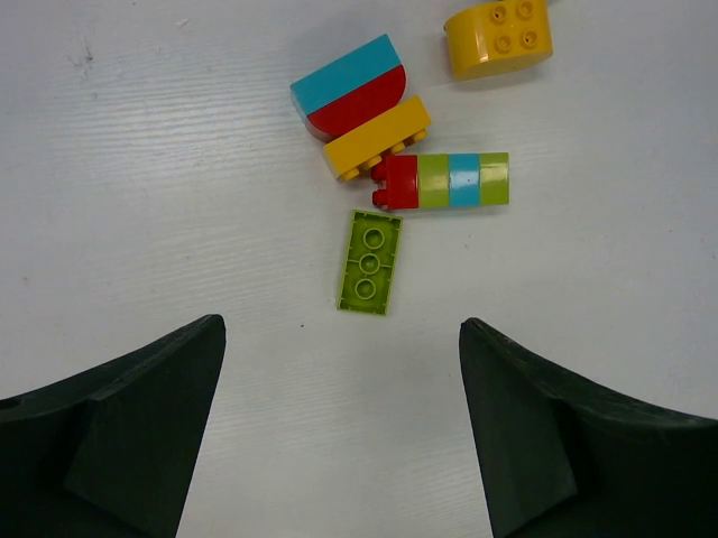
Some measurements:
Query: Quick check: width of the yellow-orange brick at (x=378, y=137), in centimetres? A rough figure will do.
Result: ~2 cm
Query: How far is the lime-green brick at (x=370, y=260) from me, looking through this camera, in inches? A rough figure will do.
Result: ~11 in
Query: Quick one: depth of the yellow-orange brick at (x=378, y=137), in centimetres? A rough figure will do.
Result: ~25 cm
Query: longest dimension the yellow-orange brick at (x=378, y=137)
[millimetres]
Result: ~65 mm
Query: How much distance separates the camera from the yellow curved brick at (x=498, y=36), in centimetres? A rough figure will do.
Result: ~25 cm
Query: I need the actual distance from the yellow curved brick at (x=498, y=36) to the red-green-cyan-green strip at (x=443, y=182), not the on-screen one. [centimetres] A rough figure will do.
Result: ~9 cm
